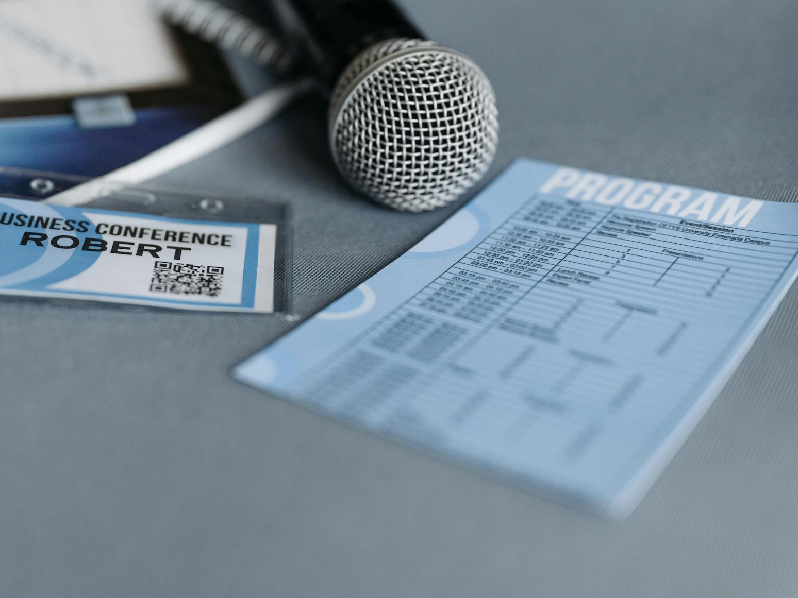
End to end, the qr code spans about 20 mm.
The breadth of the microphone mesh grille is about 51 mm.
